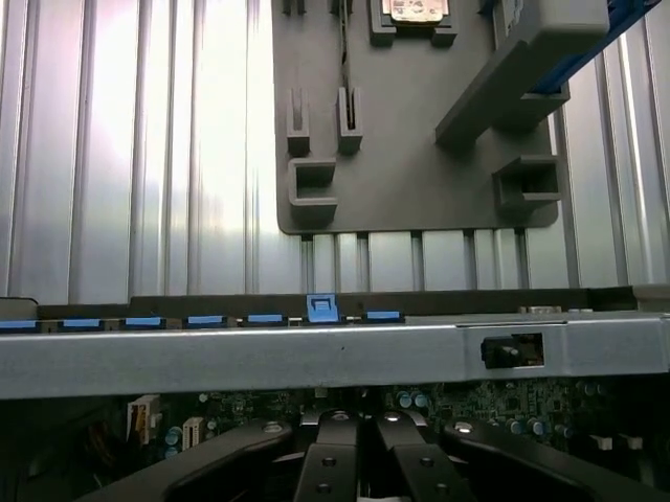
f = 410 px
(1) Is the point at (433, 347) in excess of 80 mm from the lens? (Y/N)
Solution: Y
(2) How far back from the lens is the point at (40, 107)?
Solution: I'd estimate 297 mm.
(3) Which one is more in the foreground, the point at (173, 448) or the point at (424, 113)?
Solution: The point at (173, 448) is closer.
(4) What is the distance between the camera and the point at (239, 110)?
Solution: 309 mm.
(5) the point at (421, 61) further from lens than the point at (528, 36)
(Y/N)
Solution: Y
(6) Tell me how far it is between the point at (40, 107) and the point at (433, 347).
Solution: I'd say 330 mm.
